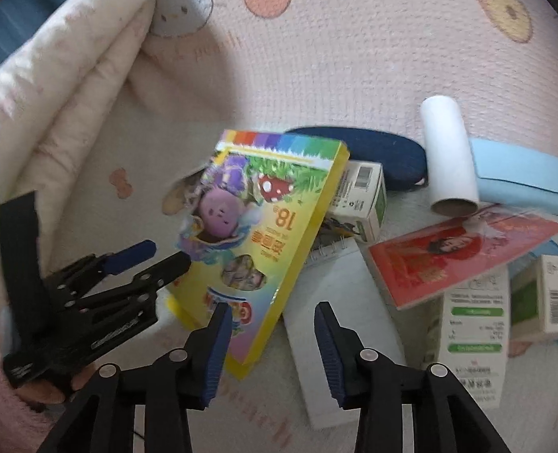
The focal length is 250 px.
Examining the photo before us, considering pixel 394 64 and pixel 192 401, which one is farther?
pixel 394 64

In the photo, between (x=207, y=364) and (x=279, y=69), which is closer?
(x=207, y=364)

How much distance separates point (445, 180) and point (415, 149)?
0.117 feet

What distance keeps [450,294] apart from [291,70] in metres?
0.23

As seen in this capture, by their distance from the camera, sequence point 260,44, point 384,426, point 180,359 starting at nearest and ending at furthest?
point 384,426
point 180,359
point 260,44

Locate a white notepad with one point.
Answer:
(358, 300)

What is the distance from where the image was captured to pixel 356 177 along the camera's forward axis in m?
0.14

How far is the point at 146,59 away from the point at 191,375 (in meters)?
0.36

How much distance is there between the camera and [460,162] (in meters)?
0.13

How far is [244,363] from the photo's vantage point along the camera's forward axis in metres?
0.14

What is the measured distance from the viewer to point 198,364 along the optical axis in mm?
69

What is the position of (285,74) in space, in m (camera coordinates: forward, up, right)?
(0.211, 0.152, 0.008)

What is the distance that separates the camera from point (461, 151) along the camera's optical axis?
0.13 m

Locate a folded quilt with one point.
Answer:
[39,95]

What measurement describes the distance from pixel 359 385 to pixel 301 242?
0.297 feet

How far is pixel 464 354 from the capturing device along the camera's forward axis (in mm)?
83

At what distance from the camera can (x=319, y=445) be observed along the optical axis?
10.8 cm

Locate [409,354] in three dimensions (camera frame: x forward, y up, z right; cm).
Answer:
(11.7, -7.5, 7.9)

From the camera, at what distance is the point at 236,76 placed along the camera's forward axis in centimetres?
23.5
